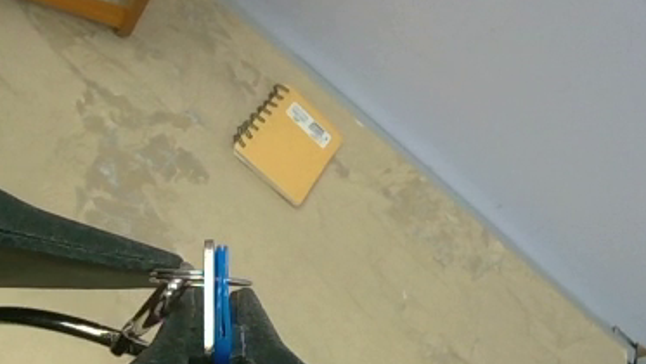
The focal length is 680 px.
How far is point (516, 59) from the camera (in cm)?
62.2
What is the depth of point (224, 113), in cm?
62.6
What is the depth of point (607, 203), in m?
0.680
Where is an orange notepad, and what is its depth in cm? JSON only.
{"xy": [290, 144], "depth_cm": 63.4}
